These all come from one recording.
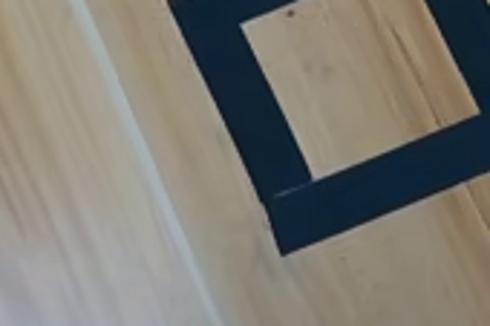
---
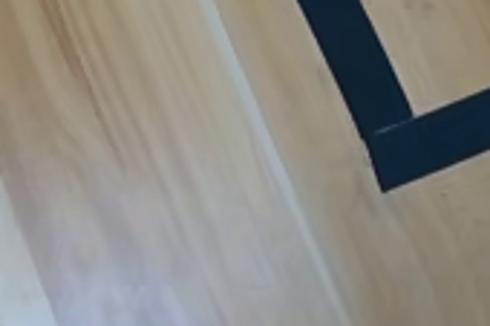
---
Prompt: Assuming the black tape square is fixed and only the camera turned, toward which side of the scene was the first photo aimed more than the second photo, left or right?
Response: right

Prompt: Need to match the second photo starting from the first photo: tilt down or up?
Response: down

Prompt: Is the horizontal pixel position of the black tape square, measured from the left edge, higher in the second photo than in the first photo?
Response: yes

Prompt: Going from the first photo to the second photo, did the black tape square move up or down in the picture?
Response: up

